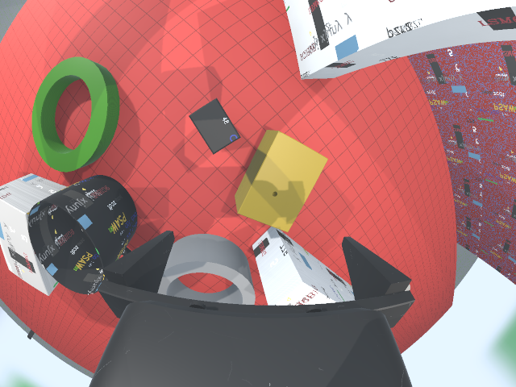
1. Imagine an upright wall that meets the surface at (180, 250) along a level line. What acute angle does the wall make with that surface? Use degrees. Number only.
0
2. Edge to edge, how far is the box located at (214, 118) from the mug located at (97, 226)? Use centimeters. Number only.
10.2
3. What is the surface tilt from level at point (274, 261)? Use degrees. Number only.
90
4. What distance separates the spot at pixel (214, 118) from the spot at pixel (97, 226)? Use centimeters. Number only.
11.4
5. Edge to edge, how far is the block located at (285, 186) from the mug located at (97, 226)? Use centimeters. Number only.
10.3
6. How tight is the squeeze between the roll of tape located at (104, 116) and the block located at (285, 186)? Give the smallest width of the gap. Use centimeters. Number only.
13.6
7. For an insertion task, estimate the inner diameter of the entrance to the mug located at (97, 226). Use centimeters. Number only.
8.4
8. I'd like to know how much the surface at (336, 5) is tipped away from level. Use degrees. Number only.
90
